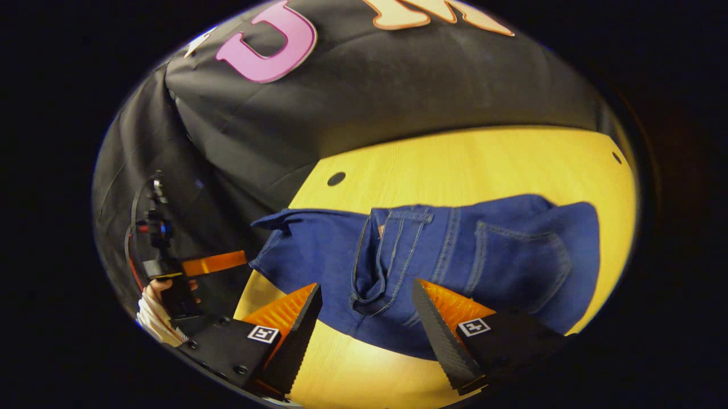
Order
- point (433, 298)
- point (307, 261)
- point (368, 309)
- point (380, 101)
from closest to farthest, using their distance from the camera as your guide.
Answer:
point (433, 298), point (368, 309), point (307, 261), point (380, 101)

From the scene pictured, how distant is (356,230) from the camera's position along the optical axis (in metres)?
0.27

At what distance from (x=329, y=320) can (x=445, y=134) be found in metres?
0.53

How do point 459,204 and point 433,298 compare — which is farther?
point 459,204

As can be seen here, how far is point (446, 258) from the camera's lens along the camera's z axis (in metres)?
0.17

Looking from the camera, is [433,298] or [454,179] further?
[454,179]

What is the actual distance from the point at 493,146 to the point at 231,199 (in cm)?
87.7

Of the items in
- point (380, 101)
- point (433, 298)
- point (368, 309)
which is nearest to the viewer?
point (433, 298)

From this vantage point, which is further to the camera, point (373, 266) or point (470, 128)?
point (470, 128)

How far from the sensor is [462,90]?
11.50 inches

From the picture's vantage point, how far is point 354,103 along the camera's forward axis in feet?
1.28

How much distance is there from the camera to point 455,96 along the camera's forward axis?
31.5 centimetres

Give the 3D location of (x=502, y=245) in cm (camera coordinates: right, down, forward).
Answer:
(15.2, 4.5, 15.4)

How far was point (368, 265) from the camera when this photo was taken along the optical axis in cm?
21.2

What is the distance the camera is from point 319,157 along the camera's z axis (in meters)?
0.58

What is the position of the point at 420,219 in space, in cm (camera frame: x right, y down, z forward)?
(6.8, 1.5, 21.3)

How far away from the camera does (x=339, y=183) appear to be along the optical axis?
0.48 meters

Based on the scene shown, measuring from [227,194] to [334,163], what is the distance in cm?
46.1

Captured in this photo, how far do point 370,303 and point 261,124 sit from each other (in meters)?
0.60

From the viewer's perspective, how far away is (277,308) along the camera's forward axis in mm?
96

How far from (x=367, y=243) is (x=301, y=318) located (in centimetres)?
15.1

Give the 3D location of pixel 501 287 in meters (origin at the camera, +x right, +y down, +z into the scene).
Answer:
(0.137, 0.089, 0.127)

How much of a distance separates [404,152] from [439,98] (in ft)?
0.63
